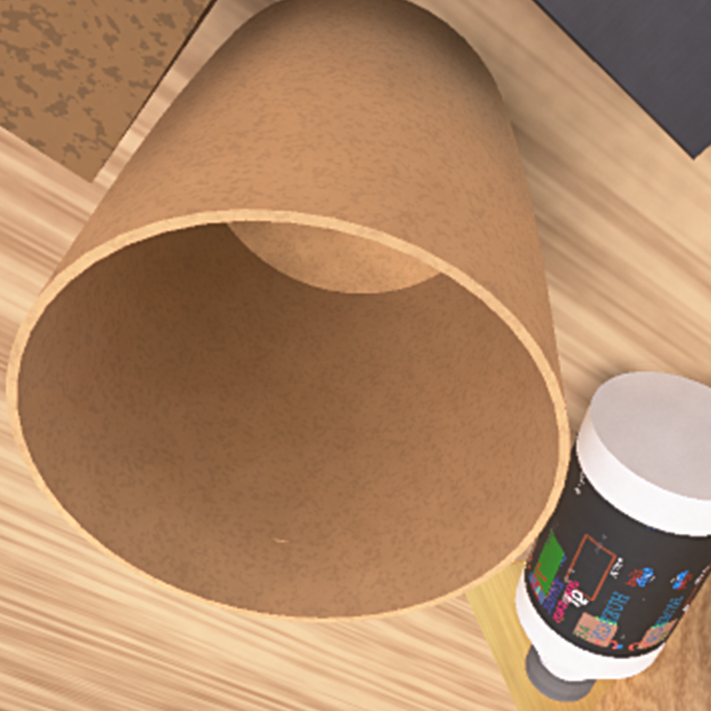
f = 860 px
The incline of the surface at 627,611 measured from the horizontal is 6°.
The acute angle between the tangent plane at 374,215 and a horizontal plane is 90°.
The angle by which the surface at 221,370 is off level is 88°.
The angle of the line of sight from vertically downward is 38°.
